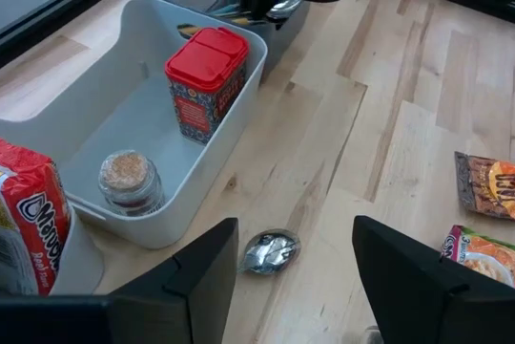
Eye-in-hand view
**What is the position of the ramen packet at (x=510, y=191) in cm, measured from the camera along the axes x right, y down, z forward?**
(24.3, 1.7, 30.7)

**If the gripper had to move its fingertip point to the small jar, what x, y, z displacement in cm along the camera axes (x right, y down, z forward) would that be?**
(-10.2, -1.7, 9.3)

